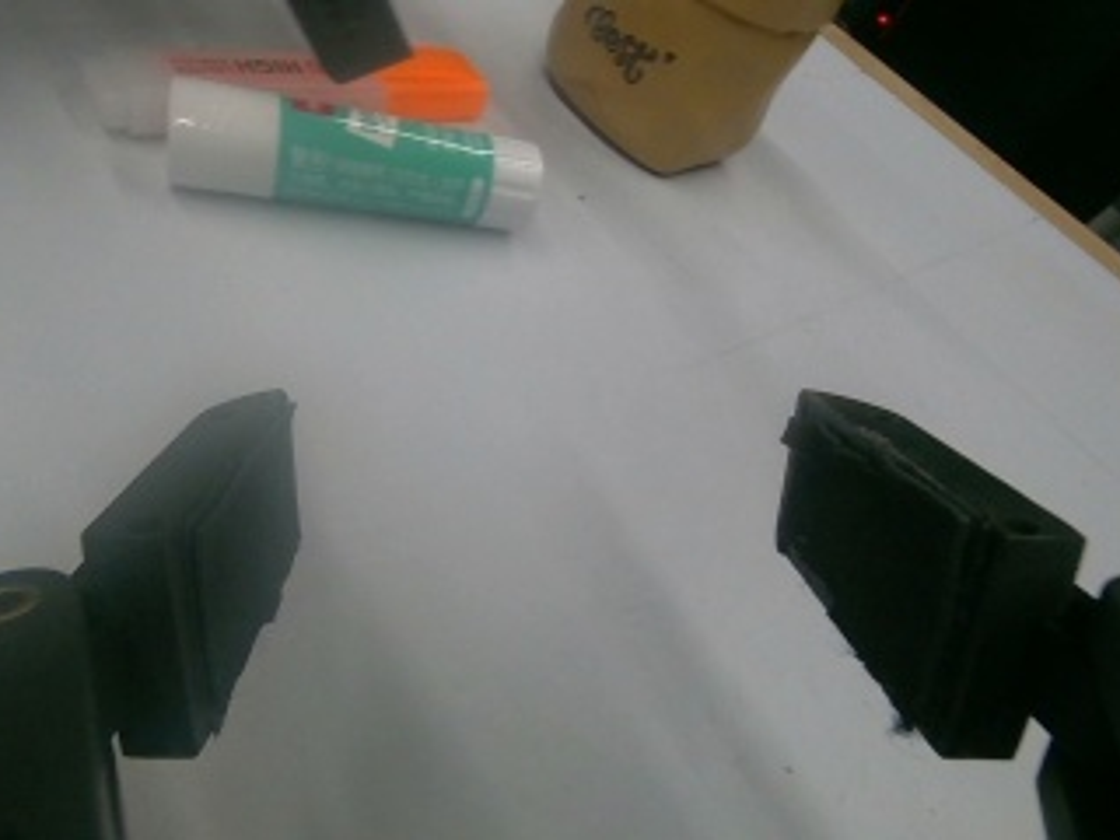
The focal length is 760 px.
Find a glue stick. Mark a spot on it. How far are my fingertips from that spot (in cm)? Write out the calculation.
Where the fingertips would meet: pixel (537, 478), depth ≈ 11.2 cm
Glue stick: pixel (260, 145), depth ≈ 18.4 cm
Ahead = object depth − fingertip depth = 18.4 − 11.2 = 7.2 cm
Right of the fingertips ≈ -6.1 cm
Down from the fingertips ≈ -7.6 cm
Straight-line distance = √(ahead² + right² + down²) = √(7.2² + (-6.1)² + (-7.6)²) = 12.1 cm
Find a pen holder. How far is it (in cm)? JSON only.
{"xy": [666, 68], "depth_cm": 24.7}
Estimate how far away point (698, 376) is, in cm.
21.7
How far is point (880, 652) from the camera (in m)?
0.08
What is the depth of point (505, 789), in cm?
13.4
